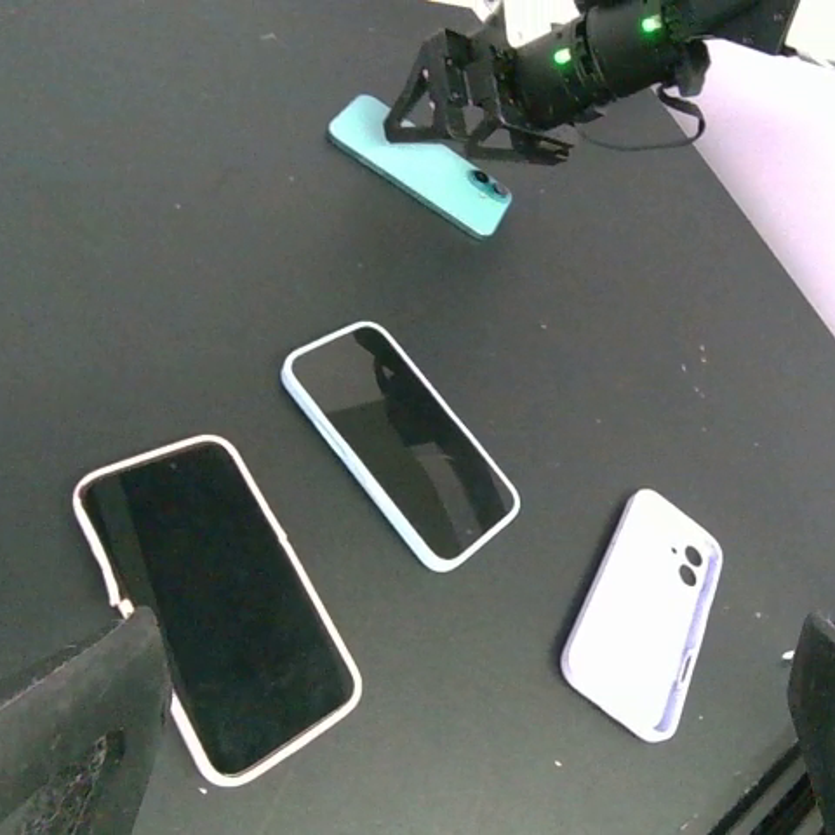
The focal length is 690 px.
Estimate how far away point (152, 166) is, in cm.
41.9
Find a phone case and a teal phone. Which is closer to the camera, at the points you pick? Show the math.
Phone case: at (634, 644), depth ≈ 40.5 cm
Teal phone: at (432, 173), depth ≈ 53.3 cm
Compare the depths: 40.5 < 53.3
Closer to the camera: phone case
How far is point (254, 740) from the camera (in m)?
0.29
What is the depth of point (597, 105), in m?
0.44
